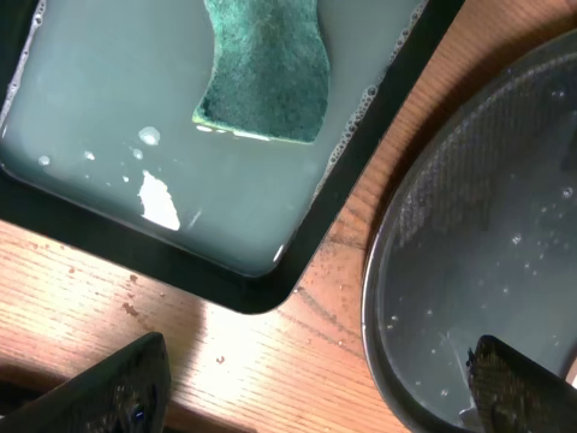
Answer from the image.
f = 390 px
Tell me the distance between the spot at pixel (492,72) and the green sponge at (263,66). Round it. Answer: About 14 centimeters
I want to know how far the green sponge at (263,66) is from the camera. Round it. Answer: About 20 centimeters
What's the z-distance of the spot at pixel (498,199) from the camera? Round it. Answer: About 26 centimeters
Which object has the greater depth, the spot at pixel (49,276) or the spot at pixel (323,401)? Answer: The spot at pixel (323,401)
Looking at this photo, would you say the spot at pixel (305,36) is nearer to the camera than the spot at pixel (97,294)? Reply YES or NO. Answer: YES
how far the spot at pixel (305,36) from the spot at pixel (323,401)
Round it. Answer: About 26 centimeters
